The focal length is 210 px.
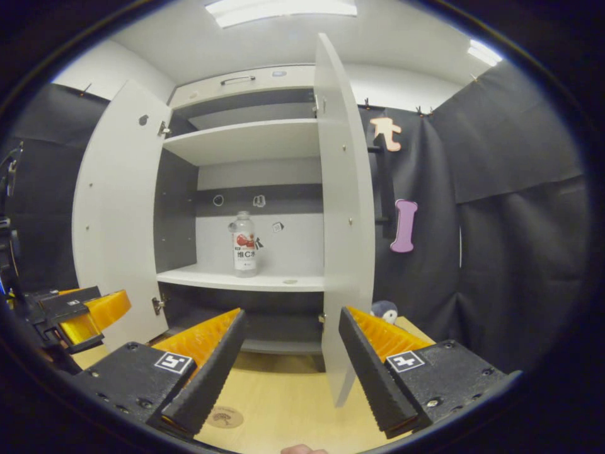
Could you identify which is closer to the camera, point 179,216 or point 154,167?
point 154,167

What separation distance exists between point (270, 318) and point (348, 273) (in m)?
0.570

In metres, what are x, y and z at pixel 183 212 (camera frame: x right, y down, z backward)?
(-0.425, -0.063, -0.632)

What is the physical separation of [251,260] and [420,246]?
0.836m

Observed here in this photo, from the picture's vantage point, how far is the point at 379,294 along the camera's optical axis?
0.929 meters

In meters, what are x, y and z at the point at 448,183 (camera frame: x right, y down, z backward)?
(0.806, -0.275, -0.871)

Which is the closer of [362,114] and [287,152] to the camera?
[287,152]

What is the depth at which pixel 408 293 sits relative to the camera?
0.907 m

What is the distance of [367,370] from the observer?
2.93 inches

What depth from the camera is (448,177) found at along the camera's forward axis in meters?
0.870

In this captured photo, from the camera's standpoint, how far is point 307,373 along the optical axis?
477mm

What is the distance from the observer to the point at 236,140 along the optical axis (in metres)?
0.523

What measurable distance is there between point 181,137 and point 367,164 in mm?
531

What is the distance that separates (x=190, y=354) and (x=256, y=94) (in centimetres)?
65.7

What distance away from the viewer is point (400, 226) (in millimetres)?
923

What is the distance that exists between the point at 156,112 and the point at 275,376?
972 millimetres

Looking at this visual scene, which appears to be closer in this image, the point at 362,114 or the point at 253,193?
the point at 253,193

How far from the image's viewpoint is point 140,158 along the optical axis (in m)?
0.367

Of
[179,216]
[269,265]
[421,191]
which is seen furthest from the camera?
[421,191]

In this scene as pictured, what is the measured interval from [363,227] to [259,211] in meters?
0.579

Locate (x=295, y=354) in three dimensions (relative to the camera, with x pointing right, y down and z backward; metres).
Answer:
(-0.011, 0.407, -0.466)

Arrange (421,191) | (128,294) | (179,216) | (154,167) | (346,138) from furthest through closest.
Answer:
(421,191) → (179,216) → (154,167) → (128,294) → (346,138)

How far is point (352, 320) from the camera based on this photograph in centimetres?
12.3
